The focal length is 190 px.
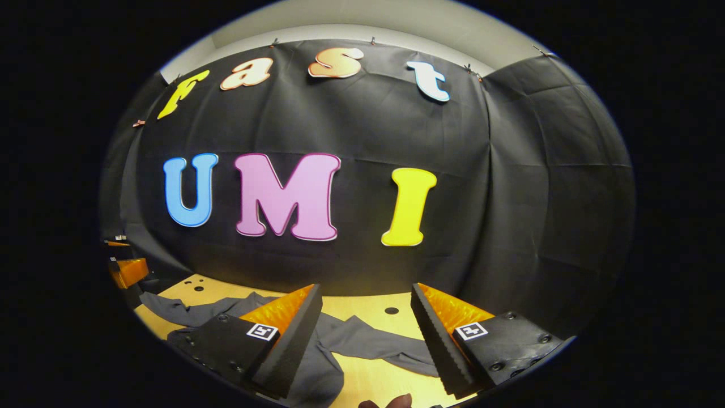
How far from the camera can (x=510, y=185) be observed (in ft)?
1.92

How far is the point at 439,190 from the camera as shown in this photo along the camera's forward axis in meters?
0.66

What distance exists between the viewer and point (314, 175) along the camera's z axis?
55.2 cm

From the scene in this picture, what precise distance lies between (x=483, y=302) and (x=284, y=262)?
856 millimetres

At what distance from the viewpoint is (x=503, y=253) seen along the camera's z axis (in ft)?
1.83

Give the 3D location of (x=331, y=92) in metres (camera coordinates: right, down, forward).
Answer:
(-0.117, -0.474, 0.518)

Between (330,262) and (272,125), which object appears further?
(330,262)

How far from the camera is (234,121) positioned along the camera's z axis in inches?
18.65

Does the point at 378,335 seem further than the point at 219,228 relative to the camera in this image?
No

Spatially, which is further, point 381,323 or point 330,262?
point 330,262

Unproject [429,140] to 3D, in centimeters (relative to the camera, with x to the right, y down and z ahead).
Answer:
(25.5, -29.9, 62.2)

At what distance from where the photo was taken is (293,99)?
0.50 meters

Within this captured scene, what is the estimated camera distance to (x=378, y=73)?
0.53m

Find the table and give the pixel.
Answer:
[385, 379]

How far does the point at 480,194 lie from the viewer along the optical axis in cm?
71.2

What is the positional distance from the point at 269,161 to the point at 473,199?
0.83 metres

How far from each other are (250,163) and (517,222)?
101.8 cm

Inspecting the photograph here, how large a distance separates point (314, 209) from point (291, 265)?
273 millimetres
